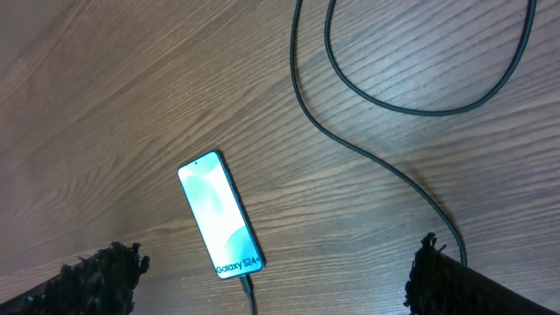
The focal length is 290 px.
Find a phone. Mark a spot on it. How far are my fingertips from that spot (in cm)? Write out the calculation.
Where the fingertips would meet: at (276, 260), depth ≈ 9.5 cm
Phone: at (205, 178), depth ≈ 36.4 cm
Ahead = object depth − fingertip depth = 36.4 − 9.5 = 26.9 cm
Right of the fingertips ≈ -9.2 cm
Down from the fingertips ≈ -0.7 cm
Distance = √(ahead² + right² + down²) = √(26.9² + (-9.2)² + (-0.7)²) = 28.4 cm
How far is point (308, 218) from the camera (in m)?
0.321
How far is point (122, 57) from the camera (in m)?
0.414
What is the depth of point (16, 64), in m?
0.527
